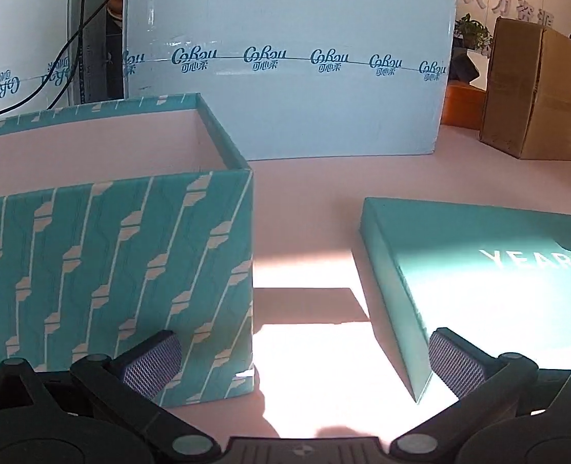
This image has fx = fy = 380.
Range to pixel 390,166? Report lengths in millimeters. Reply in plain English. Answer: 517 mm, roughly.
Range to pixel 511,153? Report lengths in millimeters. Reply in plain English. Answer: 653 mm, roughly.
Range to pixel 209,49? Report lengths in millimeters. Reply in plain English. Answer: 410 mm, roughly.
Range to pixel 345,64? Report lengths in millimeters. Reply in plain English. Answer: 468 mm, roughly.
Range to pixel 512,100? Report lengths in millimeters. Reply in plain English. Answer: 624 mm, roughly.
Range to pixel 215,347? Report lengths in millimeters. Reply in plain English. Answer: 158 mm, roughly.
what depth is pixel 332,42 at
Report lengths in millimeters. Reply in plain English. Answer: Looks like 449 mm.
Tell me the distance between pixel 332,42 and pixel 512,100. Report lengths in millimeters. Reply in plain English. Answer: ~420 mm
